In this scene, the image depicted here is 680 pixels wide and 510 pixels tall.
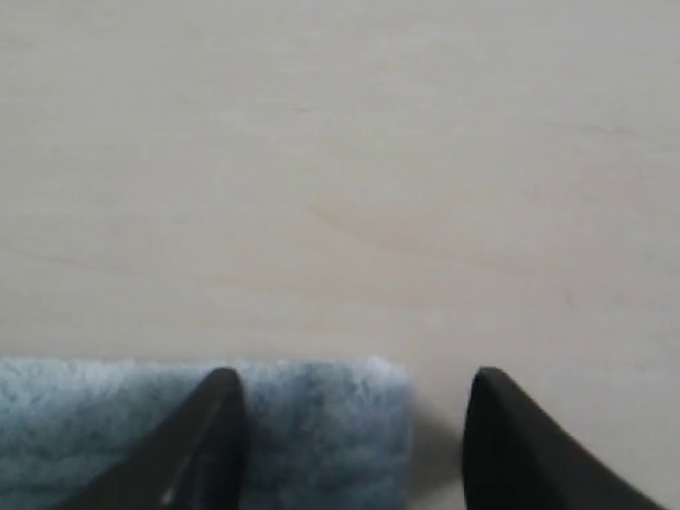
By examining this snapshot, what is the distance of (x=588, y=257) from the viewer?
126mm

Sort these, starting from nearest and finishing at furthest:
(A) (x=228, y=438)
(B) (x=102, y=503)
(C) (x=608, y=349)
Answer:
(B) (x=102, y=503), (A) (x=228, y=438), (C) (x=608, y=349)

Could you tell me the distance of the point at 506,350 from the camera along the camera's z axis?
12.3 centimetres

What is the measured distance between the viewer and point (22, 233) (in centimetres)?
13.4

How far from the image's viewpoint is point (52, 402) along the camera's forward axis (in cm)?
12.2

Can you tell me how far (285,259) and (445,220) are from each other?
0.106 feet

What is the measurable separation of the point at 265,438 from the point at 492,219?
0.06 metres

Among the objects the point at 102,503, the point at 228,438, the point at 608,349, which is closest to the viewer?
the point at 102,503

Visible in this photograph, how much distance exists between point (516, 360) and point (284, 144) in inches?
2.44

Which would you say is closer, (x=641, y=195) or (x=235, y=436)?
(x=235, y=436)

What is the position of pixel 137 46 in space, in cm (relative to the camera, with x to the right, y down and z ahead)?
(-4.3, -4.4, 14.4)

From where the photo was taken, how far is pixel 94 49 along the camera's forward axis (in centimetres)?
14.5

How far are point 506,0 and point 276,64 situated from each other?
0.168 feet

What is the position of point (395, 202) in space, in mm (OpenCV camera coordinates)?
(11, -10, 132)

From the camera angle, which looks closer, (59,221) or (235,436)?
(235,436)

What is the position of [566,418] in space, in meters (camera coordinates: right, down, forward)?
(0.041, 0.029, 0.120)

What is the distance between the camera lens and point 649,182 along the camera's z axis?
13.0 centimetres

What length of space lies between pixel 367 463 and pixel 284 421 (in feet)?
0.05

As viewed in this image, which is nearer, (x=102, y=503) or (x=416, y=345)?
(x=102, y=503)

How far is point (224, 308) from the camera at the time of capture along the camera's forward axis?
0.418 ft

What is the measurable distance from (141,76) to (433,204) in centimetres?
6.7

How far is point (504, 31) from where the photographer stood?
0.14 meters

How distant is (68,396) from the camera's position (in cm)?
12.2
